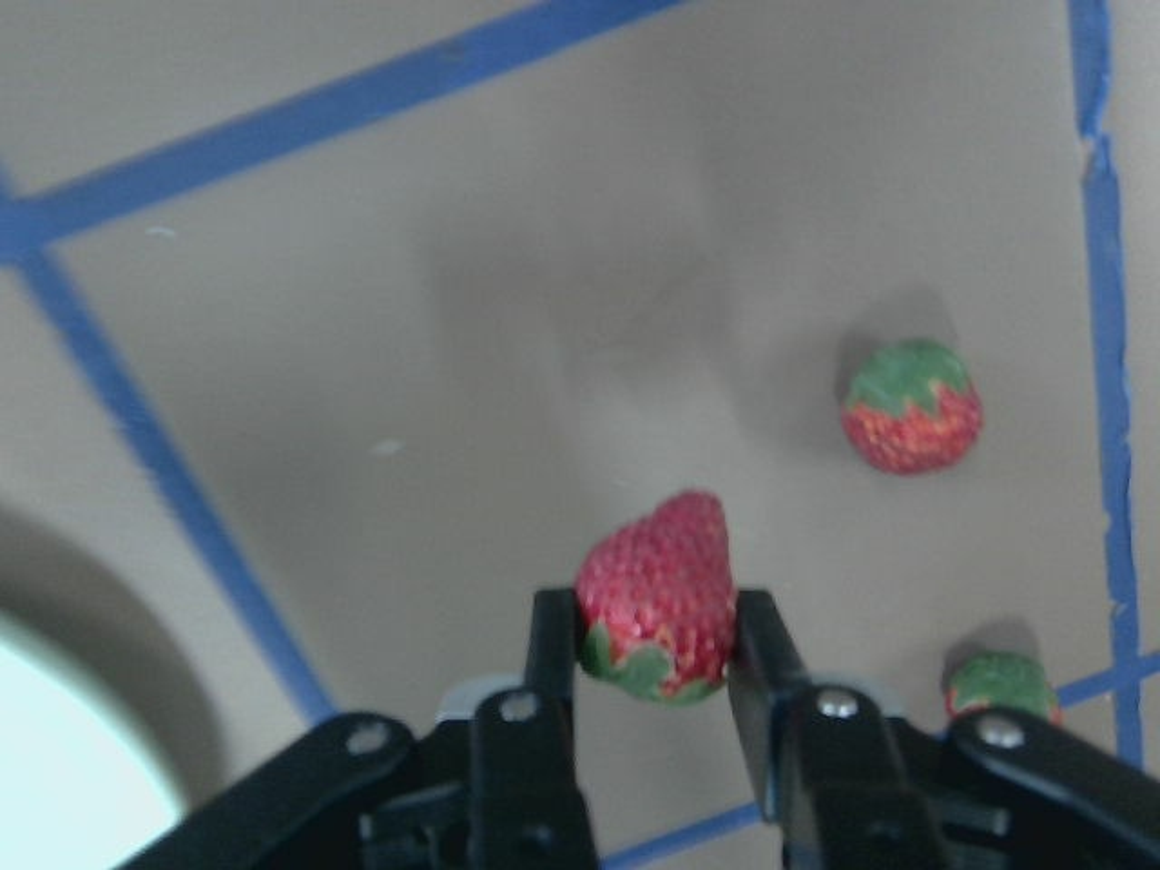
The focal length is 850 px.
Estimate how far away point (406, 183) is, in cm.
18.2
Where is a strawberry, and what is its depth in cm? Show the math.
Position in the image: (655, 584)
Opposite edges: (649, 514), (664, 702)
Apparent size = √((664 − 649)² + (702 − 514)²) = 189 px
Real size ≈ 3.4 cm
Distance from the camera = focal length × real size ÷ apparent size = 850 × 3.4 ÷ 189 = 15.3 cm
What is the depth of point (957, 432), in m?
0.195
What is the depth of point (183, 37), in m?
0.165
